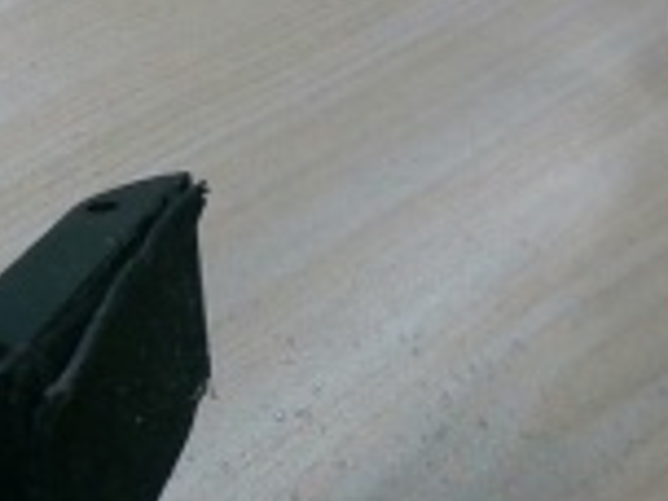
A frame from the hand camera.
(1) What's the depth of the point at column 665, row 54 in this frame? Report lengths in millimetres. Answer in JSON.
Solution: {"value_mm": 175}
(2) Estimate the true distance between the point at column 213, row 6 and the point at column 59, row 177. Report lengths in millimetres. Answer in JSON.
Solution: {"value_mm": 53}
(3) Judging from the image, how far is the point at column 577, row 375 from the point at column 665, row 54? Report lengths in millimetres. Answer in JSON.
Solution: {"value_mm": 67}
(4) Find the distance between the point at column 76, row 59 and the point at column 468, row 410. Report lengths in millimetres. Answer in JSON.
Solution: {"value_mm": 135}
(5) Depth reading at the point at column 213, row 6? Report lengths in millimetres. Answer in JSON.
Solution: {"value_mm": 227}
